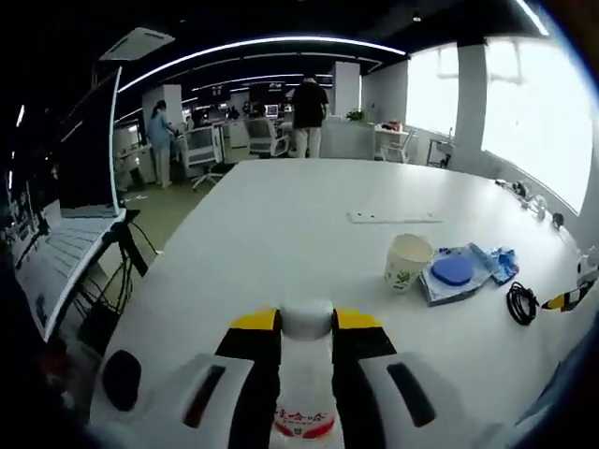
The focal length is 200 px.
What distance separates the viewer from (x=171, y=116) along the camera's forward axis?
3.481 metres

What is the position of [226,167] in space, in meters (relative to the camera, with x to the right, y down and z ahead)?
(-1.409, -0.948, 3.182)

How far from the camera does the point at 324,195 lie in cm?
60.6

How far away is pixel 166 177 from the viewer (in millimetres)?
2755

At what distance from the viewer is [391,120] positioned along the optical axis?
14.131 feet

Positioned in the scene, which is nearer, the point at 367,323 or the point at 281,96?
the point at 367,323

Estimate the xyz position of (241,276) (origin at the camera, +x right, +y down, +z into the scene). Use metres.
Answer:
(-0.114, 0.096, 0.328)

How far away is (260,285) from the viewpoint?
0.311 m

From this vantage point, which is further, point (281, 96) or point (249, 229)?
point (281, 96)

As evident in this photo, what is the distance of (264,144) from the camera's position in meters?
2.608

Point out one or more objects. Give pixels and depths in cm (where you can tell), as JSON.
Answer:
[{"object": "blue disc", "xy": [453, 271], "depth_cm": 29.9}, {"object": "coiled black cable", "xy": [519, 302]}, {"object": "clear water bottle", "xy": [305, 383]}, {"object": "white strip", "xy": [394, 217], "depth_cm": 49.6}, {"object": "blue tissue pack", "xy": [500, 261]}, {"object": "paper cup", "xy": [405, 261], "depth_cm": 24.9}]

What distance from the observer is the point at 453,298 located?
0.263m

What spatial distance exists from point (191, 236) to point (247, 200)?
212mm

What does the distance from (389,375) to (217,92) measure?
145.18 inches

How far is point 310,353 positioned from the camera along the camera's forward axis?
0.701 feet

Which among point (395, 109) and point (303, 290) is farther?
point (395, 109)

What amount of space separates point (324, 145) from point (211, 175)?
2060 millimetres

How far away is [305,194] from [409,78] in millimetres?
4636
